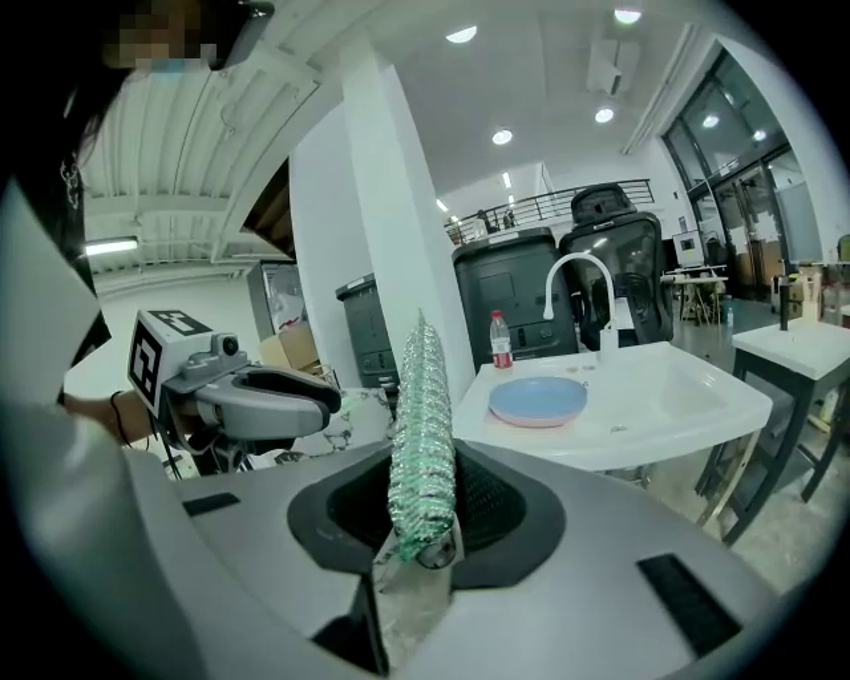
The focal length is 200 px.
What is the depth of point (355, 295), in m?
1.152
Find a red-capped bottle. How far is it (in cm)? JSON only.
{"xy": [500, 341], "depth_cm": 63.6}
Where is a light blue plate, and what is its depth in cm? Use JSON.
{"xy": [538, 397], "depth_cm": 50.7}
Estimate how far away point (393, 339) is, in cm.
69.6
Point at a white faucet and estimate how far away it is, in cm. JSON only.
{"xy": [610, 340], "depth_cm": 48.9}
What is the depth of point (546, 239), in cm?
79.7
